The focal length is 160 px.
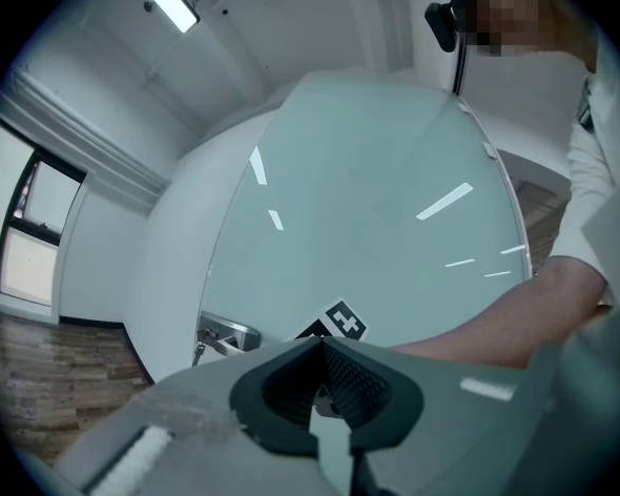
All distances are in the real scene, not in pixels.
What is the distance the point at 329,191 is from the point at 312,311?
372 millimetres

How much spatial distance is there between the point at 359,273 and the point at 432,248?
0.20 m

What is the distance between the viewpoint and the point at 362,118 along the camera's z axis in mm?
570

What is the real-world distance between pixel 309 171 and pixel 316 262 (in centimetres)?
34.3

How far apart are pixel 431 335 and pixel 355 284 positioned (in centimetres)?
23.2

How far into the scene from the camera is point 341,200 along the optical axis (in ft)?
1.57

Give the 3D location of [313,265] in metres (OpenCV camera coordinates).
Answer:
(0.010, 0.049, 0.445)

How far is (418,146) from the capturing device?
444 millimetres

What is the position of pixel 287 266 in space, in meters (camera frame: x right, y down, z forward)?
(-0.068, 0.055, 0.471)

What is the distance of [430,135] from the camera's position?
0.44 metres

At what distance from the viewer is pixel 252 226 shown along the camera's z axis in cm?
57.8

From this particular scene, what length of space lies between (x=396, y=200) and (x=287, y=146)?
0.54m

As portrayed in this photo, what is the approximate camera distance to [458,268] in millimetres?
312

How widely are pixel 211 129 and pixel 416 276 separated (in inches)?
114.04

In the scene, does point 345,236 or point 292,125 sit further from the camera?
point 292,125

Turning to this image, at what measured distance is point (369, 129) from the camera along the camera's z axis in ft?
1.75

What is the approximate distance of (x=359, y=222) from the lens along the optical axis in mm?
437

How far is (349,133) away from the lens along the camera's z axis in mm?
559

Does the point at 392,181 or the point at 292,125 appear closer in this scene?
the point at 392,181

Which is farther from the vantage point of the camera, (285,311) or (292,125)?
(292,125)

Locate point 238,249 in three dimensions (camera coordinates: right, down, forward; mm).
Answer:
(-270, 5, 569)
